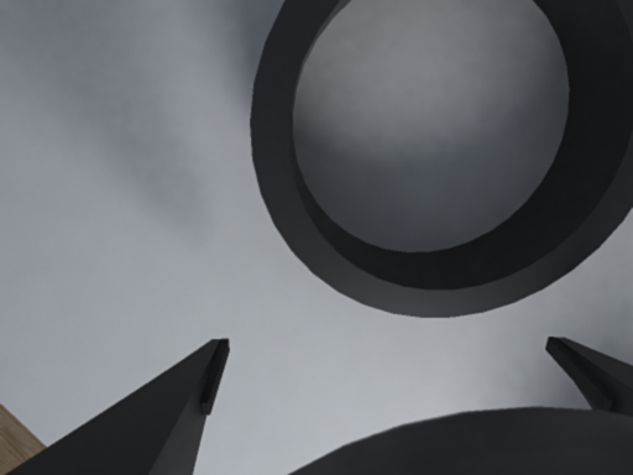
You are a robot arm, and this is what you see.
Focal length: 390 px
Operator: How far is the roll of tape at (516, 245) from the end effector fingertips? No need to be exact.
Robot: Right now, the roll of tape is 0.04 metres from the gripper tips.
Operator: You're looking through the wrist camera. How would you move to aim straight at the spot at (399, 259)? No need to be exact.
Robot: Before approaching the spot at (399, 259), the arm must first move 0.00 metres to the right and 0.02 metres up.
Operator: Along the gripper's pointing direction, how far is the fingertip plane from the spot at (104, 323)? No need to be exact.
Robot: Depth-wise, along the approach, the spot at (104, 323) lies in front of the fingers by 0.02 metres.
Operator: What's the distance between the gripper's fingertips and the spot at (116, 67)? No need to be exact.
Robot: The Euclidean distance from the gripper fingertips to the spot at (116, 67) is 0.10 metres.
